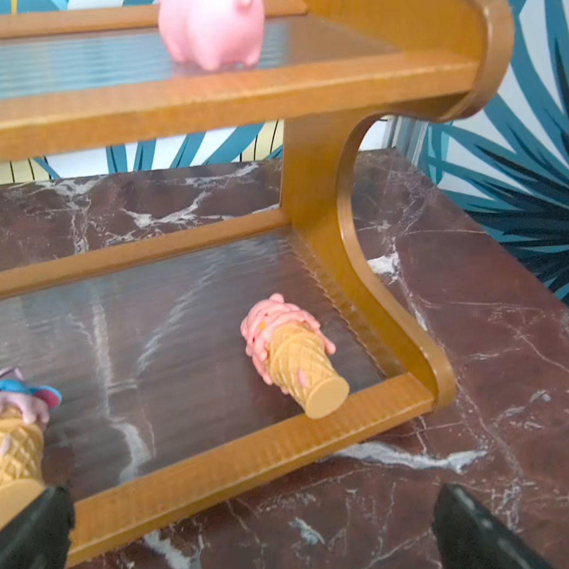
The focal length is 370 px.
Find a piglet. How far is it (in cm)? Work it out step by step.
Pixel: (210, 23)
Edges: (158, 17), (264, 17)
Apparent size = 264 - 158 = 106 px
Actual size ≈ 3.7 cm
Distance = focal length · actual size / apparent size = 370 · 3.7 / 106 = 12.9 cm
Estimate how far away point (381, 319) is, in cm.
21.8
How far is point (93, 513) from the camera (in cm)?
15.7
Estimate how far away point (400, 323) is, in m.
0.205
